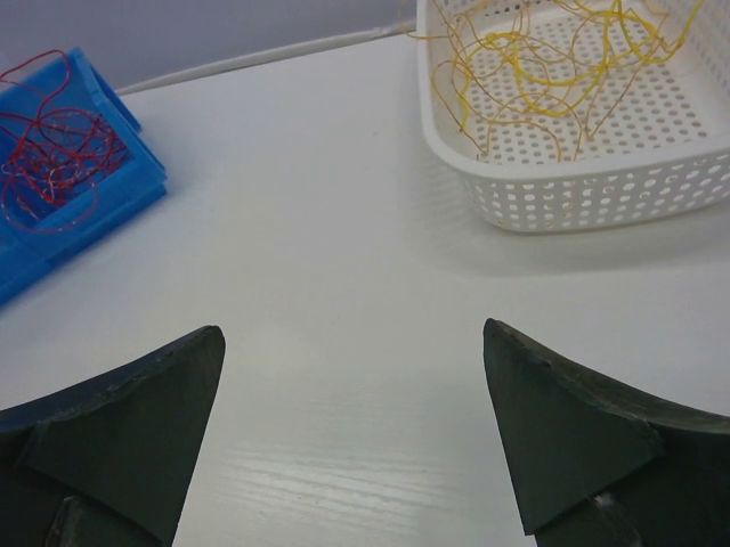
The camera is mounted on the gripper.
| the surface at column 432, row 169 behind the surface at column 679, row 248 (depth) | 11 centimeters |
| depth order the surface at column 551, row 305 vs the surface at column 103, row 131 - farther | The surface at column 103, row 131 |
| lens-to-surface at column 593, row 251 distance | 31 centimeters |
| depth of the surface at column 34, row 474 | 7 centimeters |
| the surface at column 460, row 513 camera range | 25 centimeters |
| est. distance the surface at column 432, row 169 to the surface at column 34, row 474 | 38 centimeters |
